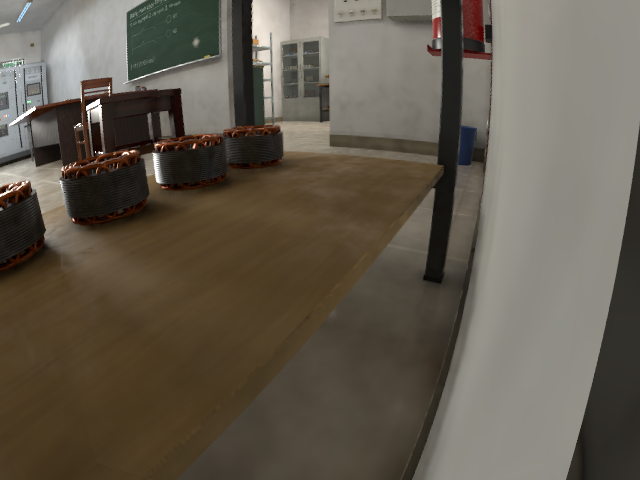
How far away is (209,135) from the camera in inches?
20.30

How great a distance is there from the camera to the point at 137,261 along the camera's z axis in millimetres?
255

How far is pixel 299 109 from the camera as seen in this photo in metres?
6.653

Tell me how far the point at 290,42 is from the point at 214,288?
7291mm

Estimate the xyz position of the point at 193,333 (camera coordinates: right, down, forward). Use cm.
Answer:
(-7.2, 5.3, 17.3)

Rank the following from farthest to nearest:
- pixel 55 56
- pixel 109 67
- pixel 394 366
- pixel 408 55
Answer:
pixel 55 56
pixel 109 67
pixel 408 55
pixel 394 366

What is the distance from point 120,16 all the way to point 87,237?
18.070 feet

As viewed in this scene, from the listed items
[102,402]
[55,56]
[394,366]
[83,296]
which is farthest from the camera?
[55,56]

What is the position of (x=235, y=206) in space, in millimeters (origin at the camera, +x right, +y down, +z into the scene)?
(-102, -40, 387)

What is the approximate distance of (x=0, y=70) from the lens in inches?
163.11

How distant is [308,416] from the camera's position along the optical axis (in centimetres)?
41.5

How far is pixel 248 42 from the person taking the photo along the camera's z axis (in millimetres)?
757

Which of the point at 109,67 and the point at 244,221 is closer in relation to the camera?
the point at 244,221

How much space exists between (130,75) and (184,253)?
5.063 metres

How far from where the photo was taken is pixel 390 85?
2.419 meters

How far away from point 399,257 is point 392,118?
199.3 cm

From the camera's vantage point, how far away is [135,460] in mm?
96

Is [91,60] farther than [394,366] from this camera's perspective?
Yes

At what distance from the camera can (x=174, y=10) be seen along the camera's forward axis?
121.35 inches

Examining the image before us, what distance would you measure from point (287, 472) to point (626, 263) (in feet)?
1.771

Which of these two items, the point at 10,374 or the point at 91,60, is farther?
the point at 91,60

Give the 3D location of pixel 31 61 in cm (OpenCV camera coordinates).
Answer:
(-749.6, -463.8, 531.5)

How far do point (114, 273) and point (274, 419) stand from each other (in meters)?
0.301
